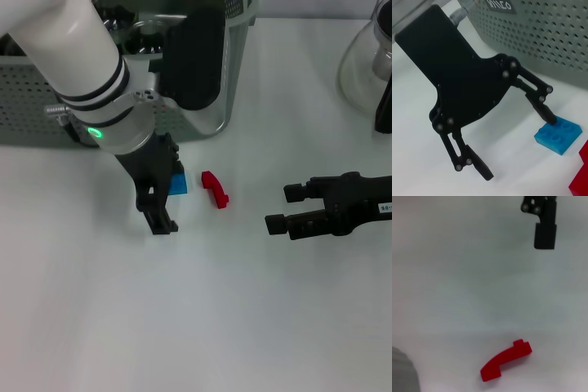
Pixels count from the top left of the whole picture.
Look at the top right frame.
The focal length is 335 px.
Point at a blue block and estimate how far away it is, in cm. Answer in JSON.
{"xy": [558, 132], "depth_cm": 31.2}
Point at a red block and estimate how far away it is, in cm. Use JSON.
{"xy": [586, 169], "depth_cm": 26.8}
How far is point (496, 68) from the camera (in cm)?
26.7
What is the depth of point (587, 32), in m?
0.274
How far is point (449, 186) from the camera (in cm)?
34.2
